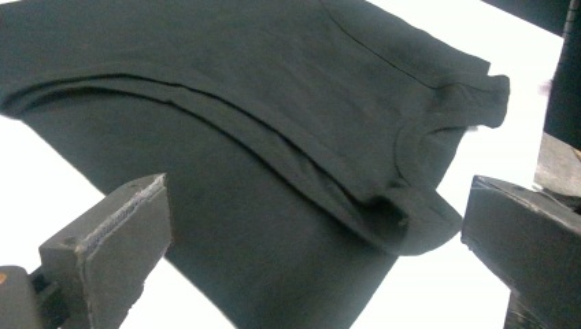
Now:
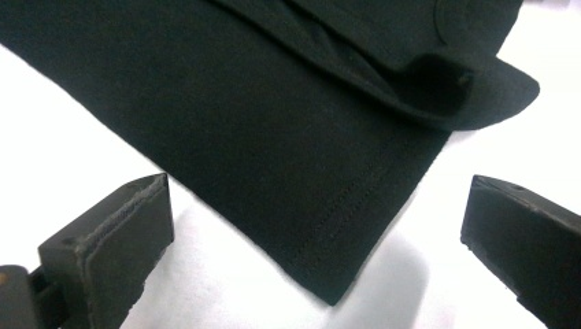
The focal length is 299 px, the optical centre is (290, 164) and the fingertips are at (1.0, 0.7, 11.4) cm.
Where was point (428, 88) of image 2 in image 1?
[384, 215]
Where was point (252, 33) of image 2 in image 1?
[253, 159]
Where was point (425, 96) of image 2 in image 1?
[382, 220]
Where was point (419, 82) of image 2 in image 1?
[378, 210]
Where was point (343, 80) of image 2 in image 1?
[321, 207]
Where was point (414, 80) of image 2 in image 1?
[375, 209]
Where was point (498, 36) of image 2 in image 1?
[441, 167]
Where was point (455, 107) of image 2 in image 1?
[399, 239]
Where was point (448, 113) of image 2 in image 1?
[395, 243]
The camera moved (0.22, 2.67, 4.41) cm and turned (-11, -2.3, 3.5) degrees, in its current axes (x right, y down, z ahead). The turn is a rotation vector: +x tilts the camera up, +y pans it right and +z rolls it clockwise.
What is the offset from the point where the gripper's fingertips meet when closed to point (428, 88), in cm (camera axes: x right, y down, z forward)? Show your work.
In image 1: (384, 215)
Lens distortion: small
With the camera's turn undone = (384, 215) rotated by (11, 2.3, -3.5) degrees = (397, 151)
Disparity in y = 151 − 88 = 63 px
Pixels from centre = 151 − 164 = -13 px
Depth = (focal length × move down − pixels from centre × move ahead) ÷ disparity = (299 × 2.67 − (-13) × 4.41) ÷ 63 = (798.33 − (-57.33)) ÷ 63 = 855.66 ÷ 63 = 13.6 cm
Right of the camera = (x − centre x) × depth ÷ focal length = (428 − 290) × 13.6 ÷ 299 = 6.3 cm
Down from the camera = (y − centre y) × depth ÷ focal length = (88 − 164) × 13.6 ÷ 299 = -3.5 cm
Offset = (right, down, depth) − fingertips = (6.3, -3.5, 13.6) − (1.0, 0.7, 11.4) = (5.3, -4.2, 2.2) cm
Between the fingers? no
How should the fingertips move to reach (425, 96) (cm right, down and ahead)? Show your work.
In image 1: (382, 220)
Lens distortion: small
With the camera's turn undone = (382, 220) rotated by (11, 2.3, -3.5) degrees = (395, 156)
Disparity in y = 156 − 96 = 60 px
Pixels from centre = 156 − 164 = -8 px
Depth = (focal length × move down − pixels from centre × move ahead) ÷ disparity = (299 × 2.67 − (-8) × 4.41) ÷ 60 = (798.33 − (-35.28)) ÷ 60 = 833.61 ÷ 60 = 13.9 cm
Right of the camera = (x − centre x) × depth ÷ focal length = (425 − 290) × 13.9 ÷ 299 = 6.3 cm
Down from the camera = (y − centre y) × depth ÷ focal length = (96 − 164) × 13.9 ÷ 299 = -3.2 cm
Offset = (right, down, depth) − fingertips = (6.3, -3.2, 13.9) − (1.0, 0.7, 11.4) = (5.3, -3.9, 2.5) cm
Between the fingers? no
